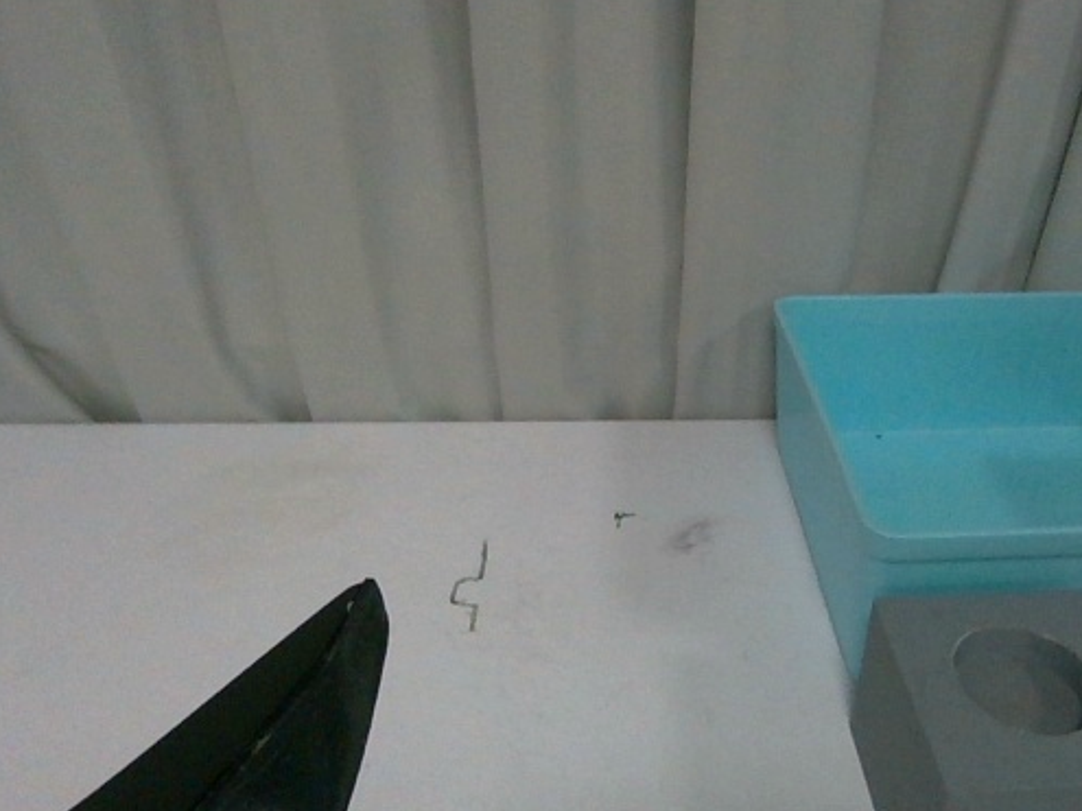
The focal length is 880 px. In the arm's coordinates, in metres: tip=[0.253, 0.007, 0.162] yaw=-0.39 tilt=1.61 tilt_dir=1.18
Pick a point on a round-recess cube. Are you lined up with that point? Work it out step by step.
Round-recess cube: at (1006, 777)
Where the gripper would land if it went straight down: below the image
Error right in the image: about 0.114 m
Error up in the image: about 0.114 m
Image right, in the arm's axes = (cos(yaw), sin(yaw)) = (cos(-0.39), sin(-0.39)) = (0.925, -0.380)
Image up, in the arm's axes = (-sin(yaw), cos(yaw)) = (0.380, 0.925)
Move = error right * image right + error up * image up = 0.114 * (0.925, -0.380) + 0.114 * (0.380, 0.925) = (0.149, 0.062) m
Goal = tip + move = (0.253, 0.007) + (0.149, 0.062) = (0.402, 0.069) m
Distance to move = sqrt(0.149^2 + 0.062^2) = 0.161 m
Lined up (within 0.02 m)? 0.161 >= 0.02, so no
